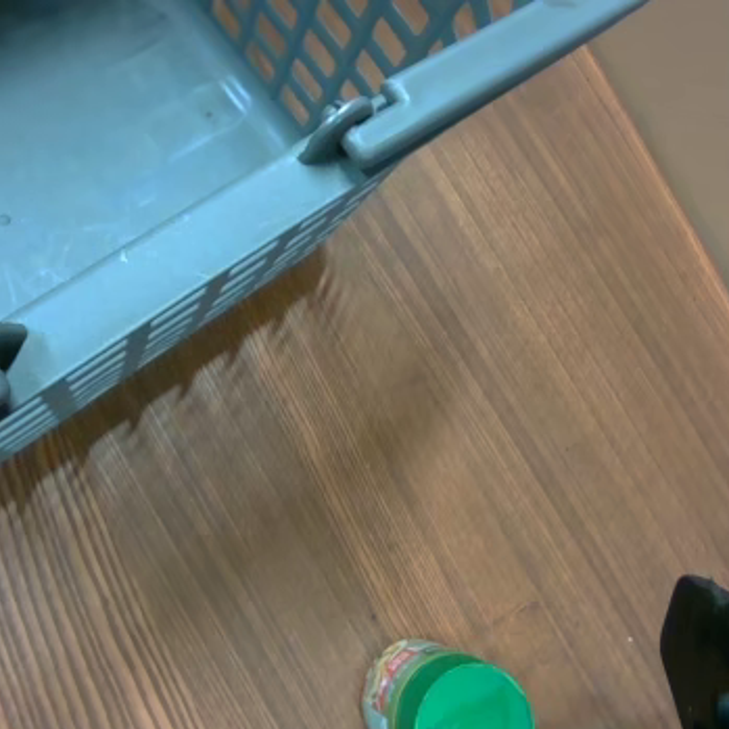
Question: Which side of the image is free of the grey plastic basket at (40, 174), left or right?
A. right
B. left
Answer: A

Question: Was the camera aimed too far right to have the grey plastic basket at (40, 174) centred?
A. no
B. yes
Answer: B

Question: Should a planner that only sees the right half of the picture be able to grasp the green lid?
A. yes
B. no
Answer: A

